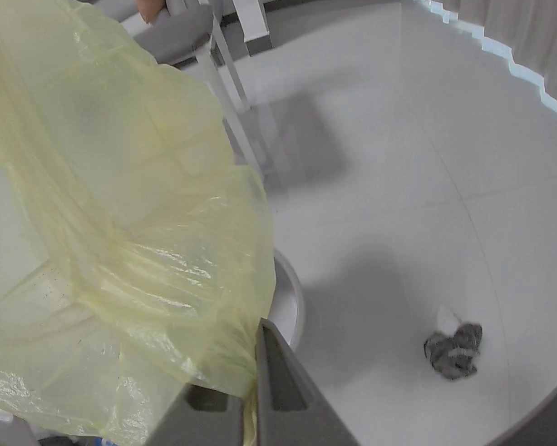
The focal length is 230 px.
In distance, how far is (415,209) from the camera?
55.4 cm

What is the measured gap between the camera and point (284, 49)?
1.037m

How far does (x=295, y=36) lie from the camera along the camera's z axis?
1.085 metres

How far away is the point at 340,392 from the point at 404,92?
36.06 inches

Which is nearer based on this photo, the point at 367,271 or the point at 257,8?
the point at 367,271

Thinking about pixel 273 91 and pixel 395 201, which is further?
pixel 273 91

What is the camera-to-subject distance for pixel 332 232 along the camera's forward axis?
578 millimetres

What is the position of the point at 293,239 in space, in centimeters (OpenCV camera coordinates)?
(3.8, 4.0, 59.3)

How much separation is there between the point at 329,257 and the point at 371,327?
181mm

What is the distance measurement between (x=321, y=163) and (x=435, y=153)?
0.338 metres

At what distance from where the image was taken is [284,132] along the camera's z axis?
760mm

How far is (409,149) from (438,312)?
44.1 cm

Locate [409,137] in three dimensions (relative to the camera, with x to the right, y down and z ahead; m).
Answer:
(0.402, -0.248, 0.645)

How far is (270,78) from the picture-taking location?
3.049 ft

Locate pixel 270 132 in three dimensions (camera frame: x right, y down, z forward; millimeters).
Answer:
(-24, -310, 773)

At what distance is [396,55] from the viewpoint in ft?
2.737

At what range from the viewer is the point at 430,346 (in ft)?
1.279

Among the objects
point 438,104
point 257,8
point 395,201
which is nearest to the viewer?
point 395,201

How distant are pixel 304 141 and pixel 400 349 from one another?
612 millimetres

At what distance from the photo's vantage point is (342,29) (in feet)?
3.367

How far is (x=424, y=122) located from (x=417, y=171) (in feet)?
0.670

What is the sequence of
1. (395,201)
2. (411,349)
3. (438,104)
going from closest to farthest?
(411,349) < (395,201) < (438,104)
